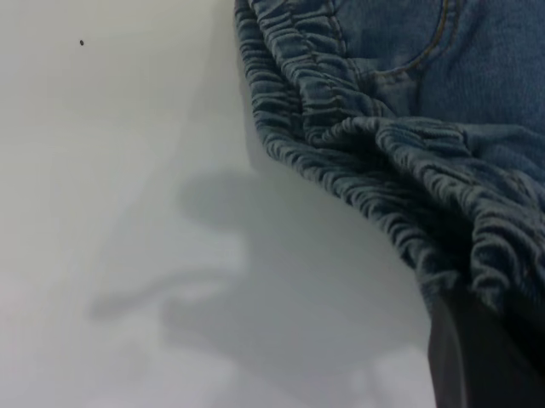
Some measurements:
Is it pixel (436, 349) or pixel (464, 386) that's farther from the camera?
Pixel (436, 349)
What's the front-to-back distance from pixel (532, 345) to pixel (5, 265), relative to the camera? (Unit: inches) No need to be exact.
9 inches
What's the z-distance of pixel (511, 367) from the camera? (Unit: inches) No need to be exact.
4 inches
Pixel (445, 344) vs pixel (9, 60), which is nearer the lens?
Pixel (445, 344)
